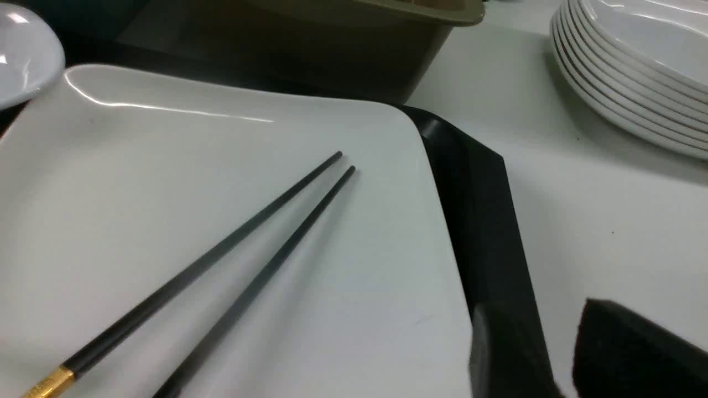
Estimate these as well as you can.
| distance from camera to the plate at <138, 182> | 27.9 cm |
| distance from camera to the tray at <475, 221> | 28.1 cm |
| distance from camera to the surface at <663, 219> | 36.8 cm |
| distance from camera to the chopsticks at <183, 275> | 23.9 cm |
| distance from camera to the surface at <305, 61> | 37.5 cm |
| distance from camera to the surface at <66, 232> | 24.5 cm |
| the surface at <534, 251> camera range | 31.6 cm |
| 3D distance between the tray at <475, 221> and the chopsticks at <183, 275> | 15.6 cm |
